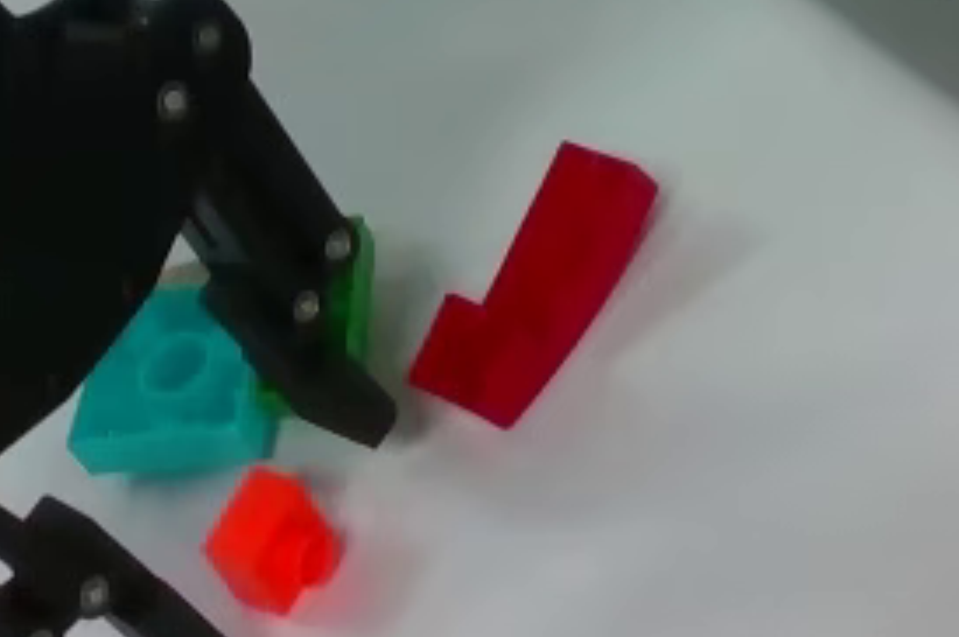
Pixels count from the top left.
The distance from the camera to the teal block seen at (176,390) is 34.0 cm.
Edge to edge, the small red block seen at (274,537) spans 1.9 cm.
